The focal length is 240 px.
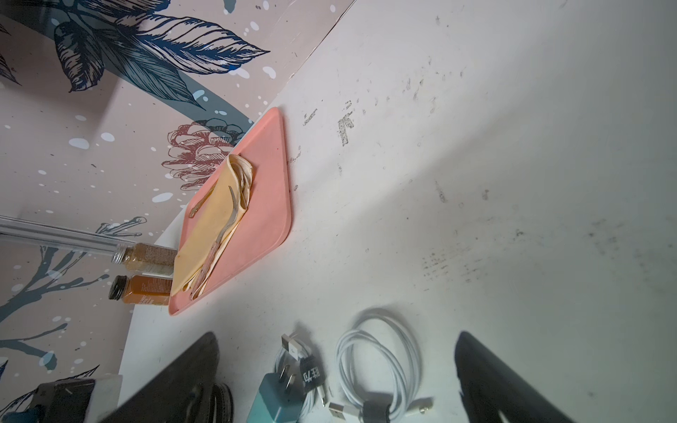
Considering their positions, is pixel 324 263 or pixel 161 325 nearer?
pixel 324 263

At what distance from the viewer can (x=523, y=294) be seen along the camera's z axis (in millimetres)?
150

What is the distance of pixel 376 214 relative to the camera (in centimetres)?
24.1

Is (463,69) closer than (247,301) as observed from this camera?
Yes

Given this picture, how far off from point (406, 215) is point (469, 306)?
0.08m

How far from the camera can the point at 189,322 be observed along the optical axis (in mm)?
438

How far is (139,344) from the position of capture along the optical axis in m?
0.58

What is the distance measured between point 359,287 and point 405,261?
0.05 metres

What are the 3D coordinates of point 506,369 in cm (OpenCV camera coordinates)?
(5.3, 4.7, 7.3)

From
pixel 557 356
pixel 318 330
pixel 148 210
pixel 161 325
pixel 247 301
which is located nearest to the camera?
pixel 557 356

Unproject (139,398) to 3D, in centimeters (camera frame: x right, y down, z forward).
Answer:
(-5.3, 4.7, 6.4)

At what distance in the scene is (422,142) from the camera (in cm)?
23.0

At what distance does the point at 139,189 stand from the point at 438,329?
791 millimetres

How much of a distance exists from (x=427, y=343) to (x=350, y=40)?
390 millimetres

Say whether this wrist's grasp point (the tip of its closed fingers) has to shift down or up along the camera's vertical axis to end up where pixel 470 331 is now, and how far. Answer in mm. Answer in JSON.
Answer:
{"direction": "down", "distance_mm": 27}

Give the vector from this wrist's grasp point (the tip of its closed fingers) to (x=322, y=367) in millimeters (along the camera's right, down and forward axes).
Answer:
(-14, 93, 134)

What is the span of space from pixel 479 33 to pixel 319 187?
0.728 ft

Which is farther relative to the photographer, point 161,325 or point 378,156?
point 161,325

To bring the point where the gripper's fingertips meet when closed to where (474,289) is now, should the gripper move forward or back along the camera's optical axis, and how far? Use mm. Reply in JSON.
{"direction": "forward", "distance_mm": 72}

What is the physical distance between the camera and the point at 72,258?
70.0 centimetres

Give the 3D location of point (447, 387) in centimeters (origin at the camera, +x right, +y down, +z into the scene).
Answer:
(7.6, 11.3, 16.1)

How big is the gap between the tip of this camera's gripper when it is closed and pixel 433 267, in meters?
0.12

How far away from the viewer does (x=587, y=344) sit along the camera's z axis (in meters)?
0.13

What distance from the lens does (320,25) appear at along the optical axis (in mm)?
451

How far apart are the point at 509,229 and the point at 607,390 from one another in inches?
3.40

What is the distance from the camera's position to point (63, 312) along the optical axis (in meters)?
0.64

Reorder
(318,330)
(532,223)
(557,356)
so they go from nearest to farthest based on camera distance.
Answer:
(557,356), (532,223), (318,330)
